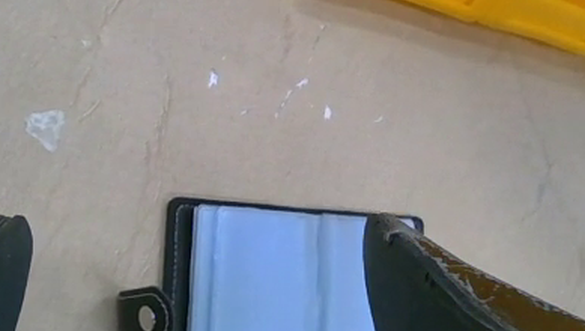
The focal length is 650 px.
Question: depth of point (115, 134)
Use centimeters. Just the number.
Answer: 27.5

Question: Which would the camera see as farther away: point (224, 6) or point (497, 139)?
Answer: point (497, 139)

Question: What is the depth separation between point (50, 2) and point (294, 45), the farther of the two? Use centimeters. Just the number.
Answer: 7.7

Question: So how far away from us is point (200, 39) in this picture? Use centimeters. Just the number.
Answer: 30.5

